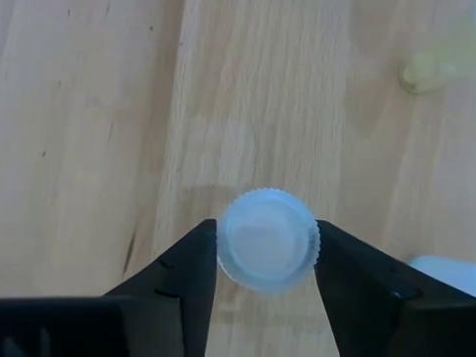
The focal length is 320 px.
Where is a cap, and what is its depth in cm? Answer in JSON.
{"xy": [268, 233], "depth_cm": 9.9}
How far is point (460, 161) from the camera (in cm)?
18.2
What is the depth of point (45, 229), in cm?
19.6
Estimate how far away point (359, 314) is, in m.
0.072
